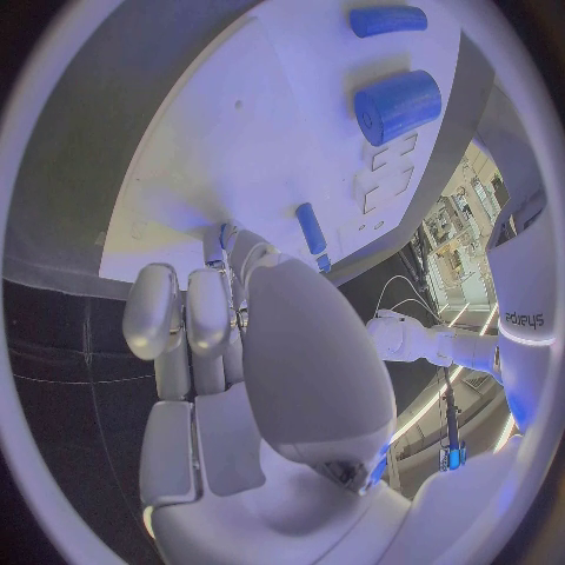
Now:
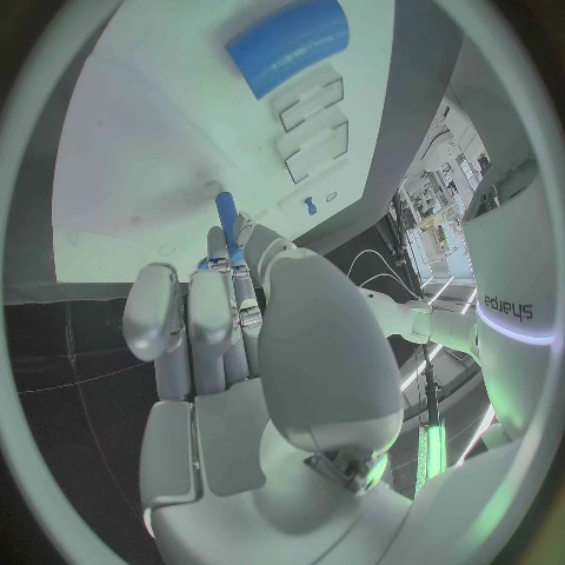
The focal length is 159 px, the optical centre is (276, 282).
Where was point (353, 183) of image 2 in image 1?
[396, 213]
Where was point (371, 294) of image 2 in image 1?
[402, 318]
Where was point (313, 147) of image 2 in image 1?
[386, 185]
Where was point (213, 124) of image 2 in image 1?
[322, 150]
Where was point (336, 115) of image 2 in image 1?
[406, 162]
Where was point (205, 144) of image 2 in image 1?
[310, 165]
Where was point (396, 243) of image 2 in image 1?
[419, 269]
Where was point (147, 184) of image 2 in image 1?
[246, 188]
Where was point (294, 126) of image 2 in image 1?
[378, 167]
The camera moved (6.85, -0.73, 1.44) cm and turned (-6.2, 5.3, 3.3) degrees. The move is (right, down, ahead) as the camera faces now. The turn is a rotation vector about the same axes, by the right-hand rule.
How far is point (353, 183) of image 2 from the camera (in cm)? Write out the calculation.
Same point in image 1: (396, 213)
Lens distortion: too large to triangulate
Estimated depth ≈ 24.4 cm
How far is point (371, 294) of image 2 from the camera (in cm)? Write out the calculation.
Same point in image 1: (402, 318)
Lens distortion: too large to triangulate
Estimated depth ≈ 38.3 cm
